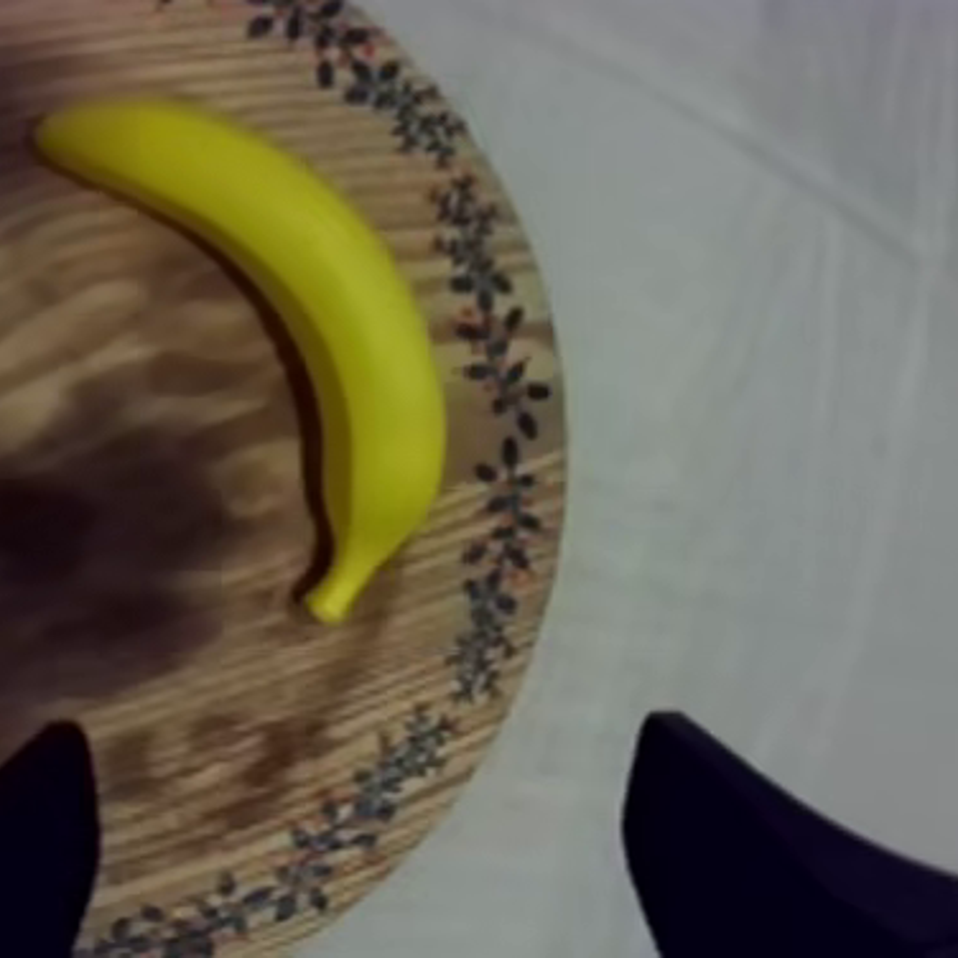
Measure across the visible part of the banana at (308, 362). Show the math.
True size ≈ 14.0 cm
Edge pixels: (155, 100), (410, 536)
Size in the image = √((410 - 155)² + (536 - 100)²) = 505 px
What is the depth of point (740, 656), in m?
0.360
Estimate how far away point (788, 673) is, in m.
0.373
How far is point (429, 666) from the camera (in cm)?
30.1
